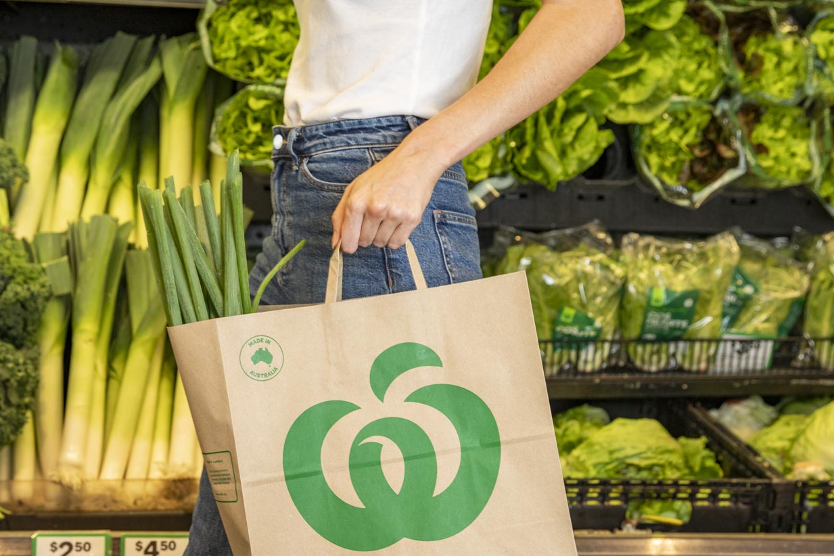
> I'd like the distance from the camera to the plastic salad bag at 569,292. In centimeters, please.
182.7
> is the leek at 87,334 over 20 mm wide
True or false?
True.
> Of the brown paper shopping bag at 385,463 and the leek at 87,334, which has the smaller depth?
brown paper shopping bag
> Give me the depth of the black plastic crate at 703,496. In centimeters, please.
171.5
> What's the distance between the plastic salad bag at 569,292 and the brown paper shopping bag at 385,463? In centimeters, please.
66.6
